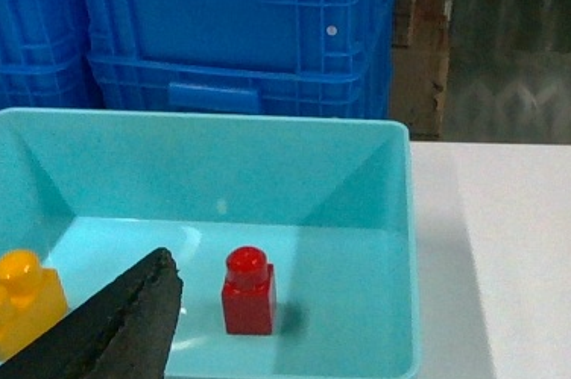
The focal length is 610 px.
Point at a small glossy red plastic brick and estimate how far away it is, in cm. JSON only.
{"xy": [248, 284], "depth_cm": 38.4}
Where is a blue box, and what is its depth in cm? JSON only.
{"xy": [87, 196], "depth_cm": 49.5}
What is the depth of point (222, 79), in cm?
66.8
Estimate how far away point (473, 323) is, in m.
0.427
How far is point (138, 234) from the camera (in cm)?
48.9
